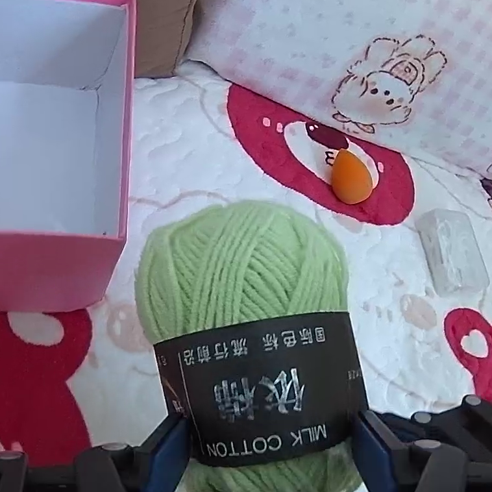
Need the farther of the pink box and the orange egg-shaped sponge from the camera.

orange egg-shaped sponge

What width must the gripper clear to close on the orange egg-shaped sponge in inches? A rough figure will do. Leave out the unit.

2

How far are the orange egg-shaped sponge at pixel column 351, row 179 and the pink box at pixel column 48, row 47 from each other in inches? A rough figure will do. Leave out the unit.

12

